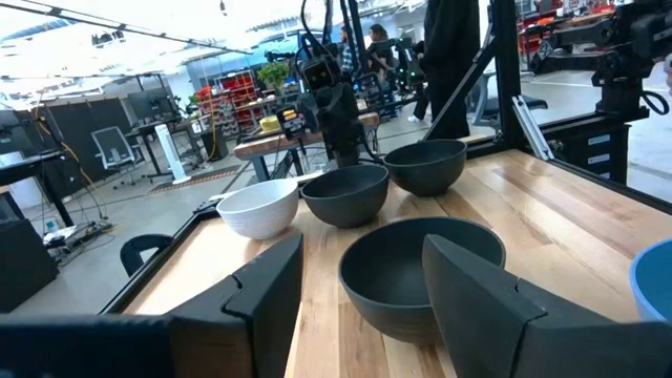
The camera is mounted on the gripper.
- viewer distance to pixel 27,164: 330.6 cm.
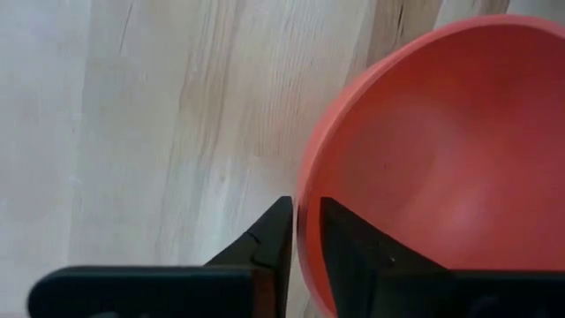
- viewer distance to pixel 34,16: 13.4 cm.
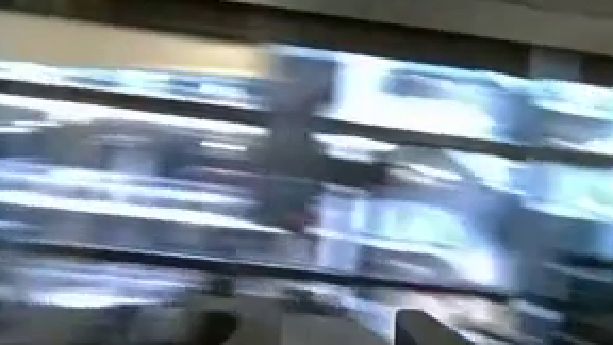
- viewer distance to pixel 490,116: 264.6 cm.
